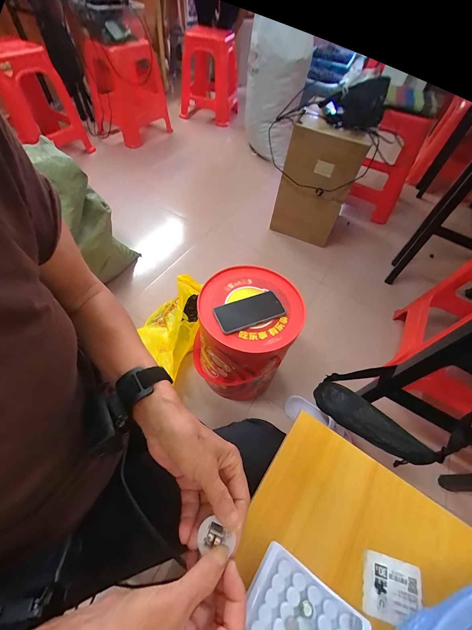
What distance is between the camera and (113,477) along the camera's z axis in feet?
1.069

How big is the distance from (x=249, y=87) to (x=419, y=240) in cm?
113.0

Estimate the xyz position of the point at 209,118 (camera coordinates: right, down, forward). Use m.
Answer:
(-0.178, -1.327, 1.785)

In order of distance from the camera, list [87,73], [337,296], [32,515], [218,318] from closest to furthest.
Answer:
1. [32,515]
2. [218,318]
3. [337,296]
4. [87,73]

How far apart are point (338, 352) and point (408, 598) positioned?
41.84 inches

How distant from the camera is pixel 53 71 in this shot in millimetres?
1228

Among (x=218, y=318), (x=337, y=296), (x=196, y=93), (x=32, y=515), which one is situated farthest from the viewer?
(x=196, y=93)

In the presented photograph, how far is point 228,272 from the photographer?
702 mm

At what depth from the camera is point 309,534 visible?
0.283m

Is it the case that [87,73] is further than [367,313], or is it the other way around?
[87,73]

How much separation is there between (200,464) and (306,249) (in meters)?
1.203

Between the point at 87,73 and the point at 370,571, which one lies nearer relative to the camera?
the point at 370,571

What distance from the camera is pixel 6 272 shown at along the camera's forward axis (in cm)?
17.4

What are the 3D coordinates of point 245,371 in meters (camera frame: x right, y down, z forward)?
(0.024, 0.139, 0.653)

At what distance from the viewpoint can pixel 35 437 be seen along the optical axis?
215mm

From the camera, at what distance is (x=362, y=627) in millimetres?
224

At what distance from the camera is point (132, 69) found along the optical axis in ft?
4.498

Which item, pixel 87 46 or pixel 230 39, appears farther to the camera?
pixel 230 39

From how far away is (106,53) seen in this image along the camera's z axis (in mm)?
1234

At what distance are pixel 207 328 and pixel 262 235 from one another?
1.055m

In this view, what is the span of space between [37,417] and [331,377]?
66.9cm

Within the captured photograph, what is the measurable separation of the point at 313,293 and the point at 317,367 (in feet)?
1.244

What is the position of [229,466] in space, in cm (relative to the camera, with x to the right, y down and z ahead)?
(-0.6, 14.8, 25.9)
